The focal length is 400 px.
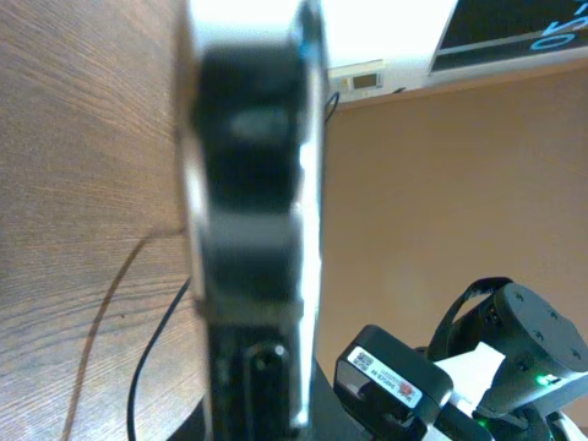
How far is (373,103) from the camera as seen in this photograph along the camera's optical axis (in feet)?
3.40

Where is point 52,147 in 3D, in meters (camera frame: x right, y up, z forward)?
(-0.160, 0.048, 0.255)

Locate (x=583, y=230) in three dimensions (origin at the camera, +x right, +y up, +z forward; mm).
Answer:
(655, -24, 918)

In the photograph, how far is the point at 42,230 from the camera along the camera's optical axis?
0.24 meters

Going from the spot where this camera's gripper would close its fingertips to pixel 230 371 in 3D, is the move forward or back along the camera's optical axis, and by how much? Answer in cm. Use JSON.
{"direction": "back", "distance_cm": 3.7}

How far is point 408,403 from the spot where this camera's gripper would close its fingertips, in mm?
83

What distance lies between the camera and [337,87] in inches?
37.39

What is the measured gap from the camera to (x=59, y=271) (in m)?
0.25

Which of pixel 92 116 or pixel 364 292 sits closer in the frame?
pixel 92 116

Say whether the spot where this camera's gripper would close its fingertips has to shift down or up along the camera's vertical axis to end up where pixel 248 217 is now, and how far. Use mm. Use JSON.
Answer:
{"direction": "up", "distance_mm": 34}

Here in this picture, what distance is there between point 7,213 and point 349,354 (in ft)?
0.66

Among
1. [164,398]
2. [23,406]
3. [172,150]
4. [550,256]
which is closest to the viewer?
[23,406]

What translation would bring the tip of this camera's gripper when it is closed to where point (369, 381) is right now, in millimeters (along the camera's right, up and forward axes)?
(35, -31, 67)

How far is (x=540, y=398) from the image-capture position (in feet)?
0.76

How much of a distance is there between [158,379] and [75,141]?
212 millimetres

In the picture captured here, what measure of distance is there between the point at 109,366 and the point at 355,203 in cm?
80.4

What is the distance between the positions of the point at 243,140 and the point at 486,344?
0.708 ft

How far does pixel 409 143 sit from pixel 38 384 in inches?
37.19

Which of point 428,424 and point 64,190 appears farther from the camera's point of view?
point 64,190

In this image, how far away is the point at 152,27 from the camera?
41.2 cm

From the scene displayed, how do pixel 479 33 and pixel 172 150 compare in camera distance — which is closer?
pixel 172 150

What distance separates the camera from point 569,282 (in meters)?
0.92

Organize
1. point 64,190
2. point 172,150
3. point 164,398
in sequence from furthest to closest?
1. point 172,150
2. point 164,398
3. point 64,190

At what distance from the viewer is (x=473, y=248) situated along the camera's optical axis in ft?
3.14

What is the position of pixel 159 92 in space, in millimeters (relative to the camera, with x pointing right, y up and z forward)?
(-142, 135, 414)

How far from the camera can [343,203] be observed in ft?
3.36

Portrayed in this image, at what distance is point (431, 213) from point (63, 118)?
2.854 feet
